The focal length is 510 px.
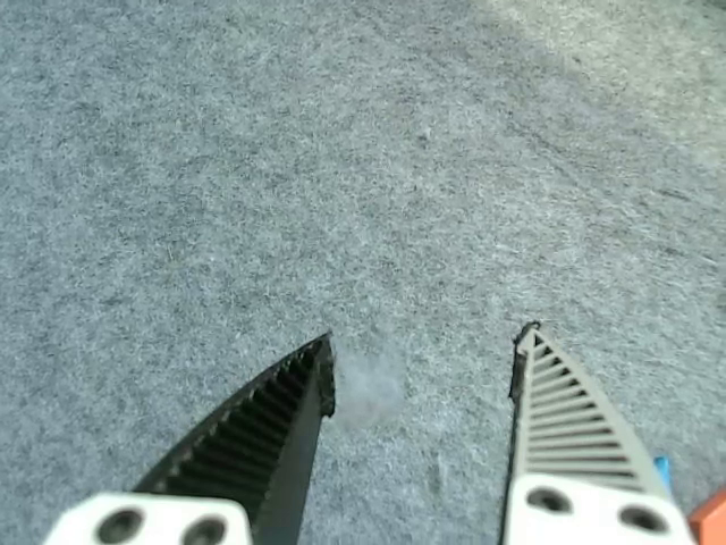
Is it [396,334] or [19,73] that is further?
[19,73]

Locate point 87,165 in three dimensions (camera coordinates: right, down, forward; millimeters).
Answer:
(-119, -46, 224)

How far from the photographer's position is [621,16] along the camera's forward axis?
24.9 centimetres

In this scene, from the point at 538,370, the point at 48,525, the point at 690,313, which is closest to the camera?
the point at 538,370

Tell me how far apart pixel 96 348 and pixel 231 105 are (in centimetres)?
11.9

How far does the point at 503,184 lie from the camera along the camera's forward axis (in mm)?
216

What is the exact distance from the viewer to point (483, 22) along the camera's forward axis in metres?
0.249

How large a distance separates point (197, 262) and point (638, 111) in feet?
0.660

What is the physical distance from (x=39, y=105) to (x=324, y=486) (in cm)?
21.1

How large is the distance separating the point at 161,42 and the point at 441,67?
0.135 meters

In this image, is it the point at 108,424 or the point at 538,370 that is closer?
the point at 538,370

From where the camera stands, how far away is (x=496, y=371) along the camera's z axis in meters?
0.187

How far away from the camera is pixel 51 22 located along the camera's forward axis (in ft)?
0.834

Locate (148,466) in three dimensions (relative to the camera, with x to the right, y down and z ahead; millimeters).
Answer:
(-74, 67, 178)

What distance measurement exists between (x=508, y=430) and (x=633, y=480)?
4.27 inches

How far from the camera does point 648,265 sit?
7.93 inches

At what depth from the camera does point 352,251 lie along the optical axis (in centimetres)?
20.6

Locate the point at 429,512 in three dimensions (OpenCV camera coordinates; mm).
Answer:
(22, 80, 171)

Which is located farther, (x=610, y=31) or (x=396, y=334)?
(x=610, y=31)

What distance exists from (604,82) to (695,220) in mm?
75

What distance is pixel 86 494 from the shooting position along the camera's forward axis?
17.4 centimetres

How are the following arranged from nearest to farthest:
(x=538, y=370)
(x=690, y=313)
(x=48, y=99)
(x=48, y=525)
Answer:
(x=538, y=370) → (x=48, y=525) → (x=690, y=313) → (x=48, y=99)

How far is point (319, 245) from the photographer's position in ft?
0.681
